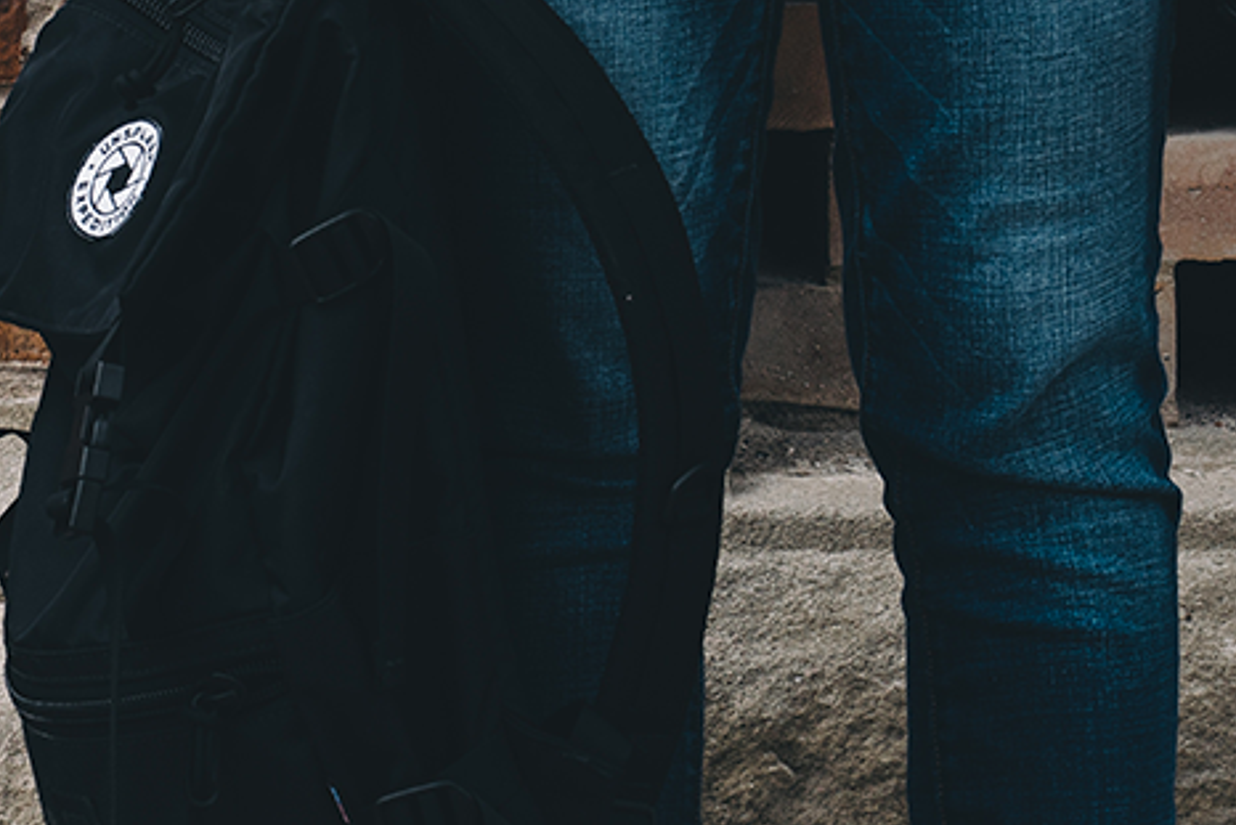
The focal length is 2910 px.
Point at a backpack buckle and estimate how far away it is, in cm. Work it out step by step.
Pixel: (91, 446)
Endpoints: (75, 531), (107, 359)
Size in the image = sqrt((107 - 75)^2 + (531 - 359)^2) = 175 px
Actual size ≈ 8.6 cm
Depth = focal length * actual size / size in the image = 2910 * 8.6 / 175 = 143.0 cm
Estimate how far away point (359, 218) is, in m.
1.41
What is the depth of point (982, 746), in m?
1.57
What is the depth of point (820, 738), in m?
1.90
